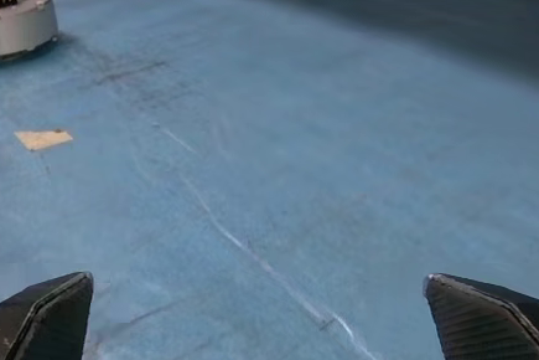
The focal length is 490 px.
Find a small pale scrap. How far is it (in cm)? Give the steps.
Location: (34, 140)
Edges: (20, 141), (72, 138)
Apparent size = √((72 − 20)² + (141 − 138)²) = 52 px
Physical size ≈ 2.9 cm
Depth = focal length × physical size / apparent size = 490 × 2.9 / 52 = 27.3 cm
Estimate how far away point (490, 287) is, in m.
0.087
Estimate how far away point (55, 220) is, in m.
0.220
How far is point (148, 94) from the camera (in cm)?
31.0
